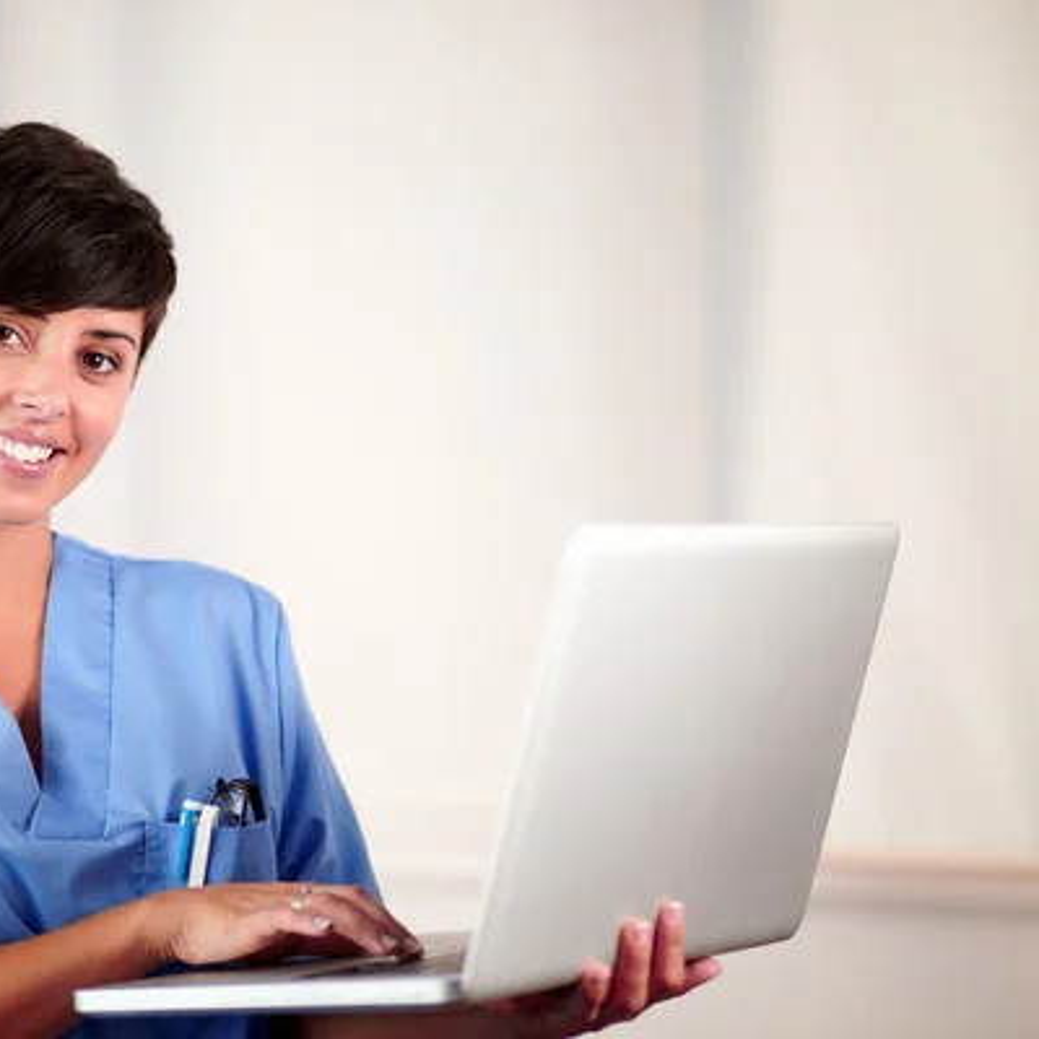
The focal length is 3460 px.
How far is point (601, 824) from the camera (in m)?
1.652
